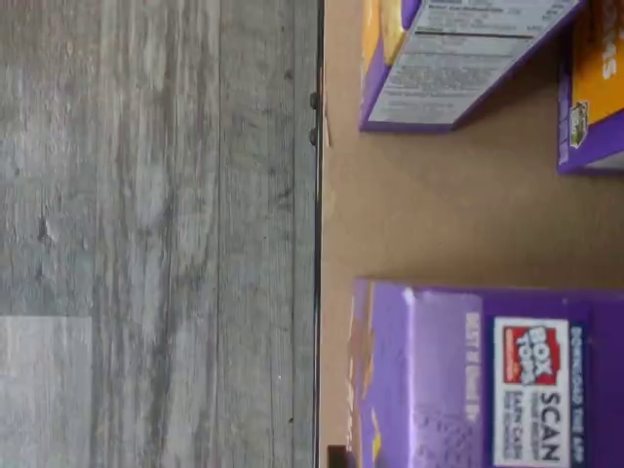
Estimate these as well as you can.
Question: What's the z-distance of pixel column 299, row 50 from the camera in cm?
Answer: roughly 37.7 cm

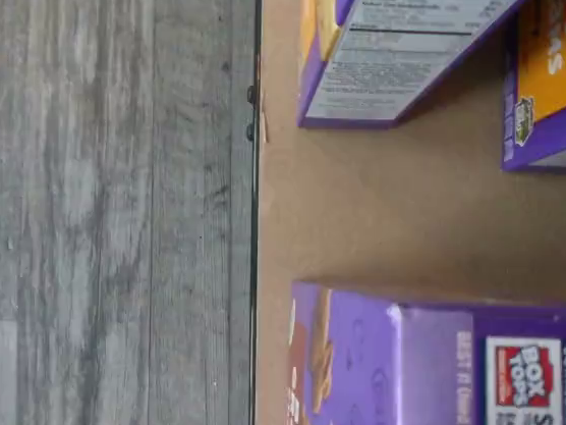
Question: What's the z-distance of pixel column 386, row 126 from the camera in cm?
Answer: roughly 30.3 cm

